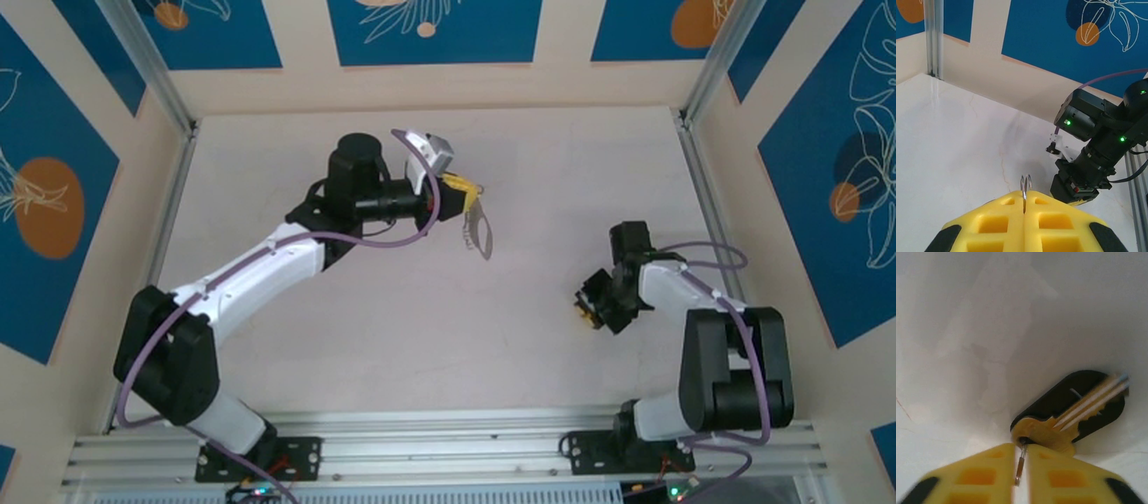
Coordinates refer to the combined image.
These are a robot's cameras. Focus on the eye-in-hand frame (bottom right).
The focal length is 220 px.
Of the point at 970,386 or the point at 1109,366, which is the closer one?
the point at 1109,366

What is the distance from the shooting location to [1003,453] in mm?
82

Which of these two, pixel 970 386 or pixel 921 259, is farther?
pixel 970 386

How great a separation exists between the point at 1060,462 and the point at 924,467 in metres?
0.095

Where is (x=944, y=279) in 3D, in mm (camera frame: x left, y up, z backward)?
(24, 31, -69)

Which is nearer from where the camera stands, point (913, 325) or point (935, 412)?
point (913, 325)

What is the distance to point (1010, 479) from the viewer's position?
65mm

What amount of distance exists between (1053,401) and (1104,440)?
25mm

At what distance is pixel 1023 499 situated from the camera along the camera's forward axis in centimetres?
12.1

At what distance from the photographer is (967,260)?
6.4 cm

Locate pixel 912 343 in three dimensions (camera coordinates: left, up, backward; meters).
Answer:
(0.043, 0.014, -0.085)

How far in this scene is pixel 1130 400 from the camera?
0.072 metres

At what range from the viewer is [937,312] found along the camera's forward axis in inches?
2.96

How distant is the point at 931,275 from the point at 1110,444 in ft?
0.279

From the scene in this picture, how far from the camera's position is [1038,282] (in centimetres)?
6.1

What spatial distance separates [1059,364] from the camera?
72mm

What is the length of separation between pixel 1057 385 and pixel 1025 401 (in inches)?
0.59
